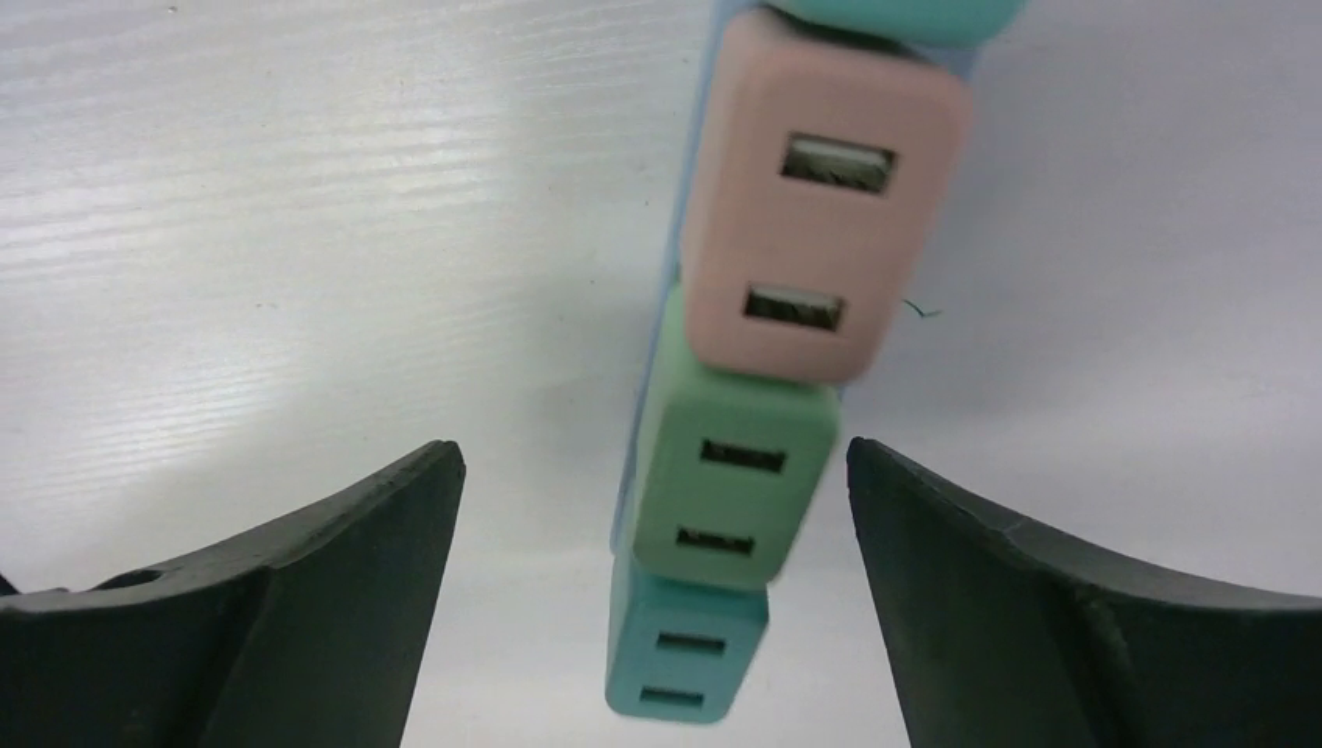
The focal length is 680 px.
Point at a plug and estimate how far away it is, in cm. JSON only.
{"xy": [837, 116], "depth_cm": 7.2}
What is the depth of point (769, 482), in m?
0.100
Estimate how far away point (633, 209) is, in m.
0.154
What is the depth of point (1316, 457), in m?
0.183
